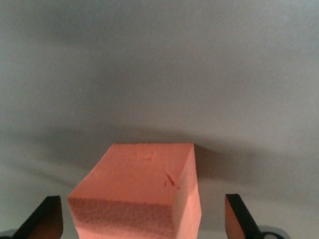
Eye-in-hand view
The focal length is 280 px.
what depth is the orange block at (140, 206) at
Round it.
5 inches.
